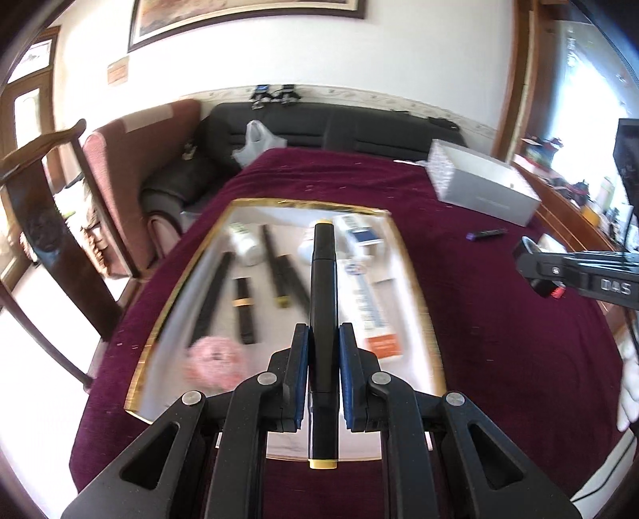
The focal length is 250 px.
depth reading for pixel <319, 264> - 137 mm
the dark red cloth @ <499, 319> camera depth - 260 mm
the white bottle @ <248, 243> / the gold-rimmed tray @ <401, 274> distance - 179 mm
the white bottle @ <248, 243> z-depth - 277 mm
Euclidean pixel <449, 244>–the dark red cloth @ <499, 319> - 164 mm
